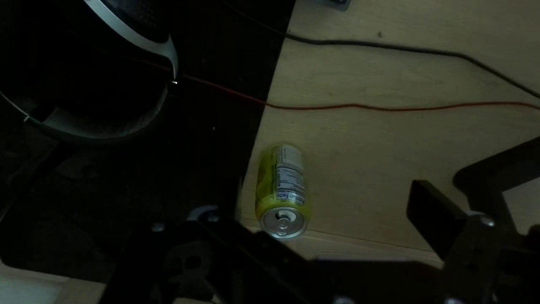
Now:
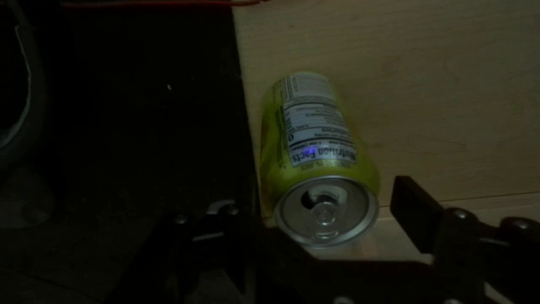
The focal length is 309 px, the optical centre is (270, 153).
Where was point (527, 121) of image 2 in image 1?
[393, 204]
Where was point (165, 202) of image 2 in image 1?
[177, 189]
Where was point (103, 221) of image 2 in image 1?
[129, 189]
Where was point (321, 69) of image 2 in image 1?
[299, 146]
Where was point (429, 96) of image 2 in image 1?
[349, 176]
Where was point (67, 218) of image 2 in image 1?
[105, 180]
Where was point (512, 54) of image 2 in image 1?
[391, 170]
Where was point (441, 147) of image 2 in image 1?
[348, 204]
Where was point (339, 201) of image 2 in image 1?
[291, 219]
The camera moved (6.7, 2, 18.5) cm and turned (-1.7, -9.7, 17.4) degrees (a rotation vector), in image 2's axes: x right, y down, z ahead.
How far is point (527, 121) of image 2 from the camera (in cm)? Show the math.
Same point in image 1: (393, 204)
Lens distortion: small
Corrected for the turn = (393, 204) rotated by (1.7, 9.7, -17.4) degrees = (467, 148)
Parallax in x = 467 - 527 = -60 px
Pixels from centre = 467 - 270 = 197 px
Depth = (focal length * move right - pixels from centre * move ahead) / parallax = (309 * 6.7 - 197 * 18.5) / (-60) = (2070.3 - 3644.5) / (-60) = -1574.2 / (-60) = 26.2 cm
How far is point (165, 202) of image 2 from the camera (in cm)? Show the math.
Same point in image 1: (177, 189)
Lens distortion: small
Corrected for the turn = (177, 189) rotated by (1.7, 9.7, -17.4) degrees = (244, 196)
Parallax in x = 244 - 165 = 79 px
Pixels from centre = 244 - 270 = -26 px
Depth = (focal length * move right - pixels from centre * move ahead) / parallax = (309 * 6.7 - (-26) * 18.5) / 79 = (2070.3 - (-481)) / 79 = 2551.3 / 79 = 32.3 cm
